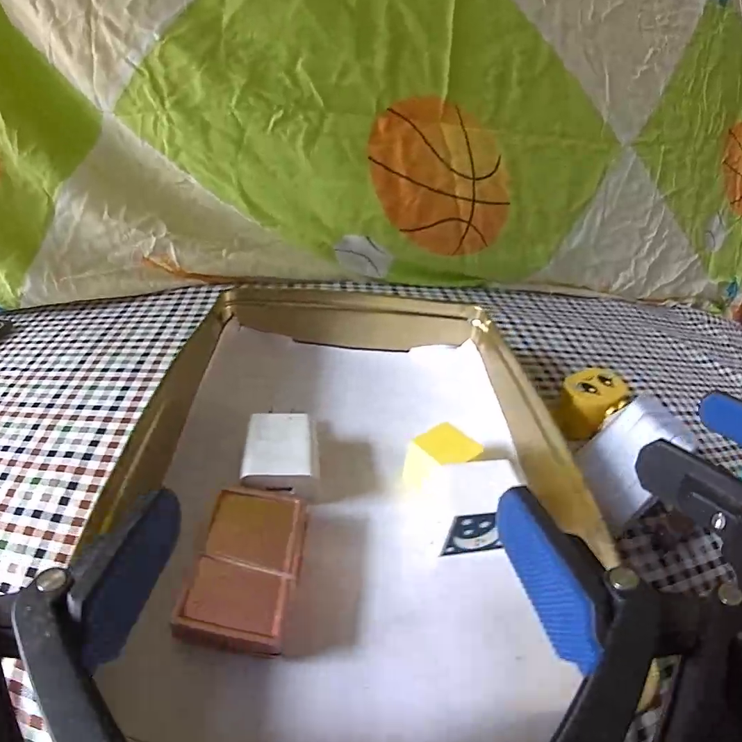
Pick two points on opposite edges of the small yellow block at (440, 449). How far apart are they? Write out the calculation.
True size ≈ 3.7 cm
Opposite edges: (403, 470), (467, 436)
Size in the image = √((467 - 403)² + (470 - 436)²) = 72 px
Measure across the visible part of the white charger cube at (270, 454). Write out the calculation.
True size ≈ 3.6 cm
Opposite edges: (244, 453), (317, 458)
Size in the image = √((317 - 244)² + (458 - 453)²) = 73 px
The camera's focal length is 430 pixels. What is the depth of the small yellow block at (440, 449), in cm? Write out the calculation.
Depth = focal length × true size / size in the image = 430 × 3.7 / 72 = 22.1 cm
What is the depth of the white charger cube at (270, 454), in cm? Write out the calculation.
Depth = focal length × true size / size in the image = 430 × 3.6 / 73 = 21.2 cm
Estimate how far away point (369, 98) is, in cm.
31.8
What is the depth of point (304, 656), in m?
0.13
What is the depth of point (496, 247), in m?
0.41
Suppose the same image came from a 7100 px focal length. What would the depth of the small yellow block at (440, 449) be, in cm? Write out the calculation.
Depth = focal length × true size / size in the image = 7100 × 3.7 / 72 = 364.9 cm
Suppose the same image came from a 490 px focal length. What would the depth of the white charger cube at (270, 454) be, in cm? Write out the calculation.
Depth = focal length × true size / size in the image = 490 × 3.6 / 73 = 24.2 cm
